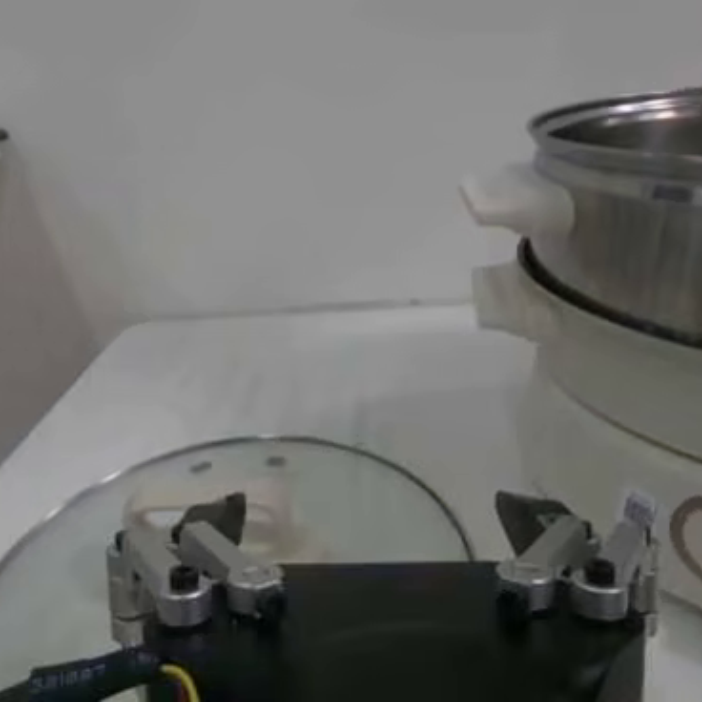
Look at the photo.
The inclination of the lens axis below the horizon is 27 deg.
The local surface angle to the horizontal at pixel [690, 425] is 84 deg.
